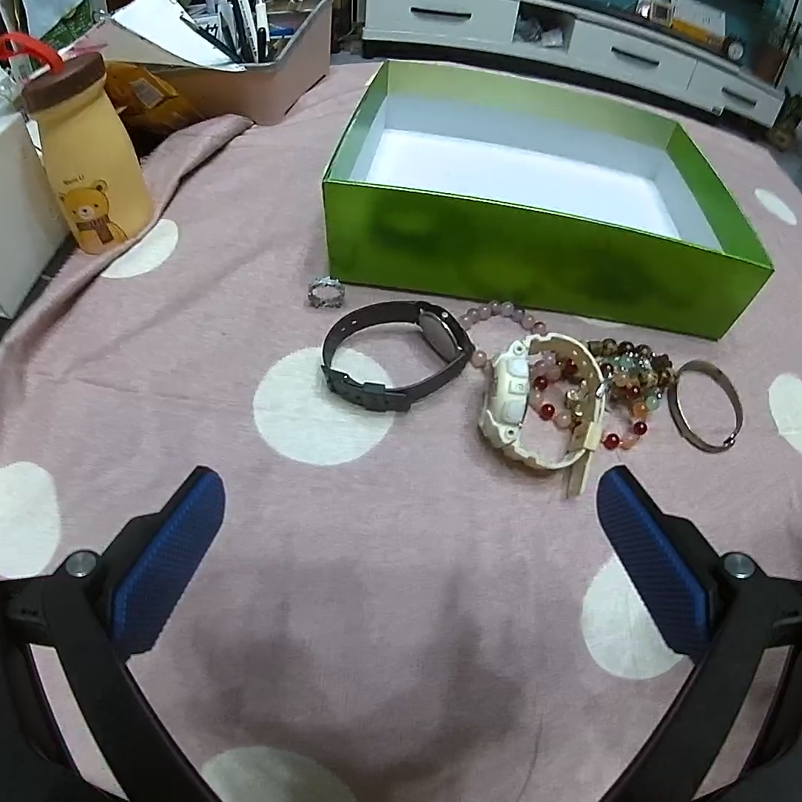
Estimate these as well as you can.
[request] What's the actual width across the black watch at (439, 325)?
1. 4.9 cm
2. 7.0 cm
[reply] 2
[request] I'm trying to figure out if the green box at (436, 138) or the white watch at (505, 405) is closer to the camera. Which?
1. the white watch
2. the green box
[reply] 1
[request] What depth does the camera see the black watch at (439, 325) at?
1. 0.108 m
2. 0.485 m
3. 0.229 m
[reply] 3
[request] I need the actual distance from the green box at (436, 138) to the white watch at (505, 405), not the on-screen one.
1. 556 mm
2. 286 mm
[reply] 2
